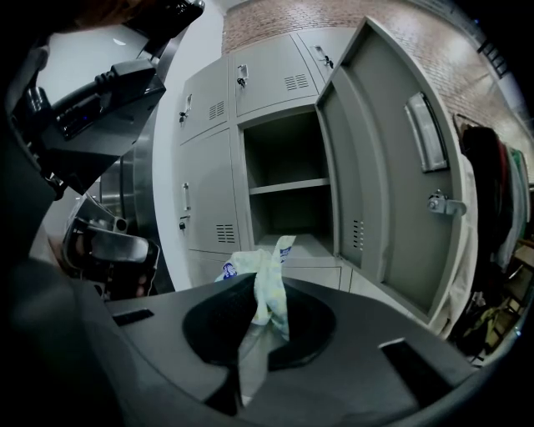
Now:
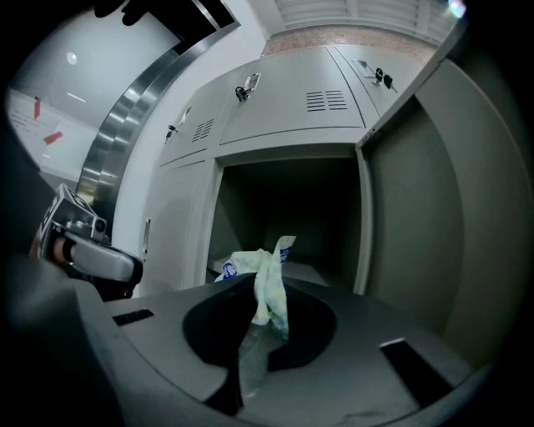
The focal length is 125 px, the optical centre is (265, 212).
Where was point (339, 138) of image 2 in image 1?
[306, 102]
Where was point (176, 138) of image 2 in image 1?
[188, 122]
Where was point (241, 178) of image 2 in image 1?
[249, 137]
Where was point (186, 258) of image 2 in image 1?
[234, 186]
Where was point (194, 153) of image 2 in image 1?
[217, 126]
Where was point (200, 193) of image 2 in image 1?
[234, 146]
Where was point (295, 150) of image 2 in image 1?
[285, 112]
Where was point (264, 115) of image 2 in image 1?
[262, 95]
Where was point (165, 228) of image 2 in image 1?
[208, 179]
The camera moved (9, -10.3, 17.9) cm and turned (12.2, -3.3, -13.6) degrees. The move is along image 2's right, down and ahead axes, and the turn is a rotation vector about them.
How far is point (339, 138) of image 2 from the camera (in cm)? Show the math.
Same point in image 1: (306, 102)
Lens distortion: too large to triangulate
Estimated depth ≈ 14.7 cm
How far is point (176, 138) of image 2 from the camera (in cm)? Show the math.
Same point in image 1: (188, 122)
Lens distortion: too large to triangulate
Estimated depth ≈ 33.6 cm
